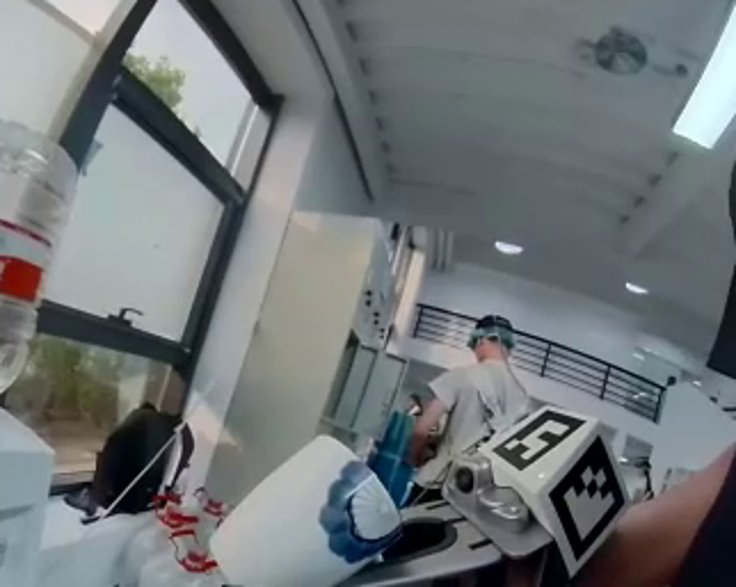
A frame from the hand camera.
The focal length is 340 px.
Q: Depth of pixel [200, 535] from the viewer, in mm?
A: 803
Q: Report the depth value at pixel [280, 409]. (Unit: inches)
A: 53.7
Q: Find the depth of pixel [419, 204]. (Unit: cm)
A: 311.8
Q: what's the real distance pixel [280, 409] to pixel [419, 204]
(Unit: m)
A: 2.268
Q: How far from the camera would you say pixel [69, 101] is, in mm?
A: 813
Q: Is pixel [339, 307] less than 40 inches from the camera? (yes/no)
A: No.
